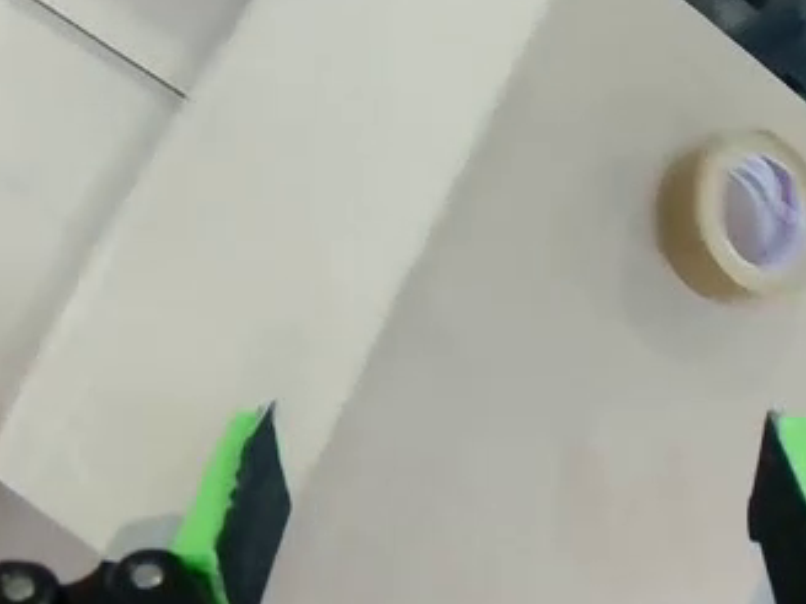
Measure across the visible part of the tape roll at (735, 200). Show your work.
True size ~ 10.5 cm
Opposite edges: (739, 136), (739, 295)
Apparent size = 295 - 136 = 159 px
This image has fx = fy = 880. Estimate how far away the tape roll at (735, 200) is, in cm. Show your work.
Depth = focal length * true size / apparent size = 880 * 10.5 / 159 = 58.1 cm
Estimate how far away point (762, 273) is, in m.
0.552
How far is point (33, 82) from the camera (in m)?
0.450
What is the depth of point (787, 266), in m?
0.562
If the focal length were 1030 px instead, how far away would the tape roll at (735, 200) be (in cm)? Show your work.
Depth = focal length * true size / apparent size = 1030 * 10.5 / 159 = 68.0 cm
